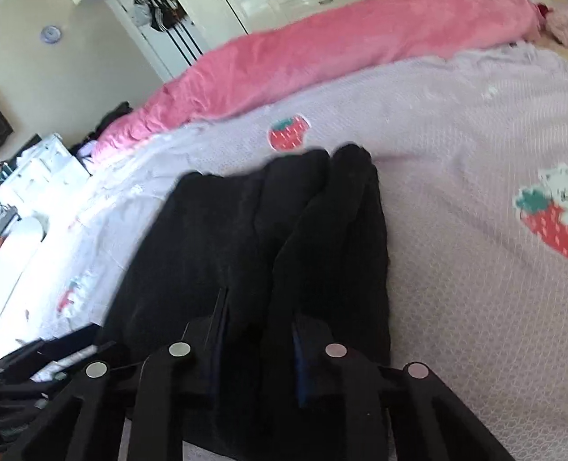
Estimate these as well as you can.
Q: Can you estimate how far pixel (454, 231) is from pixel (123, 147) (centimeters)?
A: 98.4 centimeters.
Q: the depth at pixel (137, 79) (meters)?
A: 2.503 meters.
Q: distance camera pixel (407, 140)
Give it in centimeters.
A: 23.8 centimeters.
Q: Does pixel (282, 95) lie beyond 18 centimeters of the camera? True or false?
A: True.
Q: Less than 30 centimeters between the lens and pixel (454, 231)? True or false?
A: True.
